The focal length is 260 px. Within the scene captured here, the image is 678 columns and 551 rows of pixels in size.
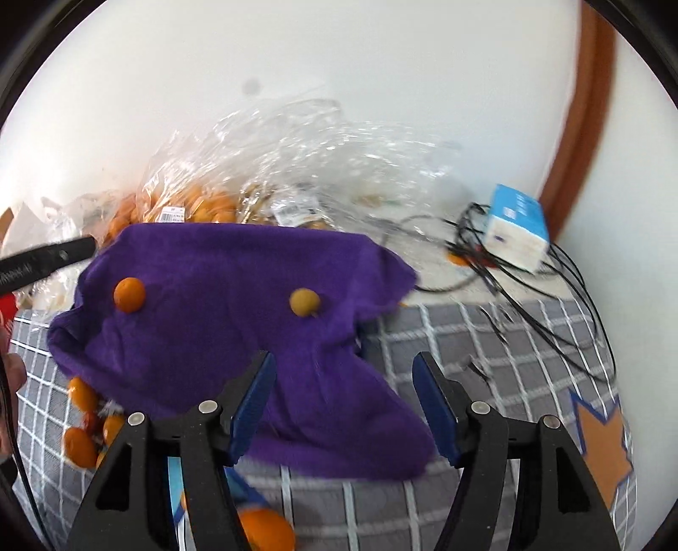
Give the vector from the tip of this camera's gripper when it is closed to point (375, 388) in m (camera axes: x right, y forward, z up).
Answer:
(0.019, 0.030, -0.027)

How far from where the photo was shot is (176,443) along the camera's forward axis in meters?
0.057

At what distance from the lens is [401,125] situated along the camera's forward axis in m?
0.320

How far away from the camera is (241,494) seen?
13.0 cm

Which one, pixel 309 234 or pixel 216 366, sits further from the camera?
pixel 309 234

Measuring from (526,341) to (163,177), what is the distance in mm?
509

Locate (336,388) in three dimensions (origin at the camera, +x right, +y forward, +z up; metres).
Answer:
(-0.005, 0.176, -0.071)

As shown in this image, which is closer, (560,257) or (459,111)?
(459,111)

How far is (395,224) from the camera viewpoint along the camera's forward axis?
0.317 meters

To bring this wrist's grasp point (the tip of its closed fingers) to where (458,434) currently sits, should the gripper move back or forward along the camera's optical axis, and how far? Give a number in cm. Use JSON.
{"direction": "back", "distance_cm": 6.5}

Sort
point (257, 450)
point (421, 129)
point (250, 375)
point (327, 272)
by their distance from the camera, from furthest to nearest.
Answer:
1. point (421, 129)
2. point (327, 272)
3. point (257, 450)
4. point (250, 375)

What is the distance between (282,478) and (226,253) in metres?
0.231

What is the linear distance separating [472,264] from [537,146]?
291 millimetres

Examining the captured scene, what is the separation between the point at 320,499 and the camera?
0.134 m

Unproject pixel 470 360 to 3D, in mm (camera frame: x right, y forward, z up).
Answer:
(109, 201, -62)

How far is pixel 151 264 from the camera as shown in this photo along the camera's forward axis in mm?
258

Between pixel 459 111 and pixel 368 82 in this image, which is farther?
pixel 459 111

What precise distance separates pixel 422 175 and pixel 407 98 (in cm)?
12.5

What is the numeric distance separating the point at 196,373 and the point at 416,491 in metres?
0.193

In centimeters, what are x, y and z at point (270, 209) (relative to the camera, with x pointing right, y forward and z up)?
(-8.4, 28.2, 9.1)

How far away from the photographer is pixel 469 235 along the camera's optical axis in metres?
0.331

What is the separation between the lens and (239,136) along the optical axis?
290mm

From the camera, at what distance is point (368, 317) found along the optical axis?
19.6 centimetres

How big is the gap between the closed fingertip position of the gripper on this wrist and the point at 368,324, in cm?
10.3

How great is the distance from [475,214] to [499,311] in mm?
200

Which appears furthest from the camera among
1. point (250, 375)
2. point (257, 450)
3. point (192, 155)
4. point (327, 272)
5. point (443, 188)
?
point (443, 188)

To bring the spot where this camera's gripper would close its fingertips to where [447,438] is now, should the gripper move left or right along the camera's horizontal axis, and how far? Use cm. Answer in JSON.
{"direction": "right", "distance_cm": 3.1}
